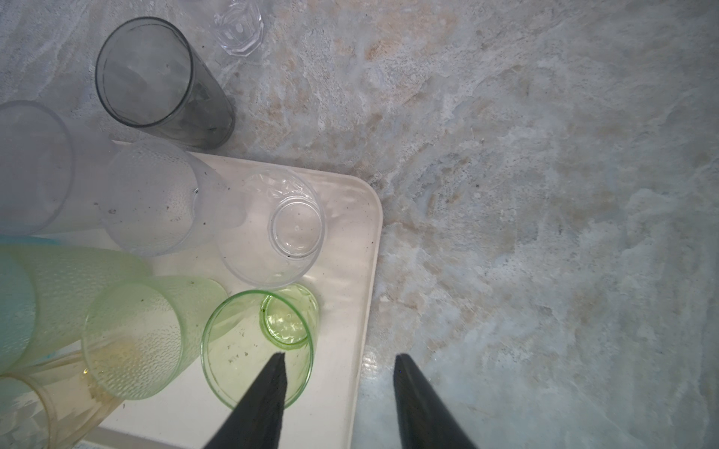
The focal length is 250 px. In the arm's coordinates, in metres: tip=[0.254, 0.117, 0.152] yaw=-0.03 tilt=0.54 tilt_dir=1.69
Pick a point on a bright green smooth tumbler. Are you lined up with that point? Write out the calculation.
Bright green smooth tumbler: pixel (260, 323)
Spot straight below the gripper: (351, 293)
Gap right in the picture ≈ -0.083 m
Gap up in the picture ≈ -0.026 m
Picture right, in the arm's axes = (cos(yaw), sin(yaw)) = (cos(-0.03), sin(-0.03)) = (1.000, -0.030)
Picture up, in the arm's axes = (-sin(yaw), cos(yaw)) = (0.030, 1.000)
Move = gap right × picture right + gap up × picture up = -0.083 × (1.000, -0.030) + (-0.026) × (0.030, 1.000) = (-0.084, -0.024) m
Goal = tip + move = (0.254, 0.117) + (-0.084, -0.024) = (0.170, 0.093) m
Length of the move = √((-0.084)² + (-0.024)²) = 0.087 m
Lined up (within 0.02 m)? 0.087 ≥ 0.02, so no
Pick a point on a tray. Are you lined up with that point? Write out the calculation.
Tray: pixel (178, 418)
Spot straight below the gripper: (351, 293)
Gap right in the picture ≈ -0.167 m
Gap up in the picture ≈ -0.115 m
Picture right, in the arm's axes = (cos(yaw), sin(yaw)) = (cos(-0.03), sin(-0.03)) = (1.000, -0.030)
Picture up, in the arm's axes = (-sin(yaw), cos(yaw)) = (0.030, 1.000)
Move = gap right × picture right + gap up × picture up = -0.167 × (1.000, -0.030) + (-0.115) × (0.030, 1.000) = (-0.170, -0.110) m
Goal = tip + move = (0.254, 0.117) + (-0.170, -0.110) = (0.084, 0.007) m
Length of the move = √((-0.170)² + (-0.110)²) = 0.202 m
Lined up (within 0.02 m)? 0.202 ≥ 0.02, so no
